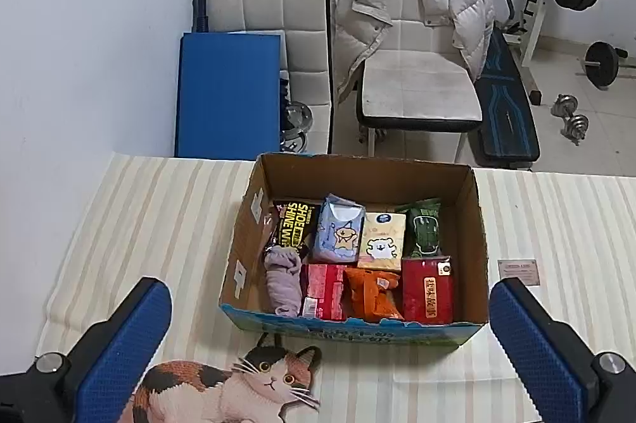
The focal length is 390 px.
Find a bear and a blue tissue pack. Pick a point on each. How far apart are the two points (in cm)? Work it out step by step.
Bear: pixel (382, 241), depth ≈ 54.4 cm
Blue tissue pack: pixel (338, 239), depth ≈ 56.7 cm
Difference in the image plane ≈ 6.3 cm
Depth difference = 56.7 - 54.4 = 2.3 cm
Total distance = √(difference in the image plane² + depth difference²) = √(6.3² + 2.3²) = 6.7 cm
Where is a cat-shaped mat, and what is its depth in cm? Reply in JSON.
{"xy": [224, 391], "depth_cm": 45.0}
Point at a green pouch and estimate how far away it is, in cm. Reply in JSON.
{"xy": [424, 233], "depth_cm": 54.7}
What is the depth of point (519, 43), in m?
1.994
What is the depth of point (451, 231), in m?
0.590
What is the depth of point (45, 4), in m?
0.460
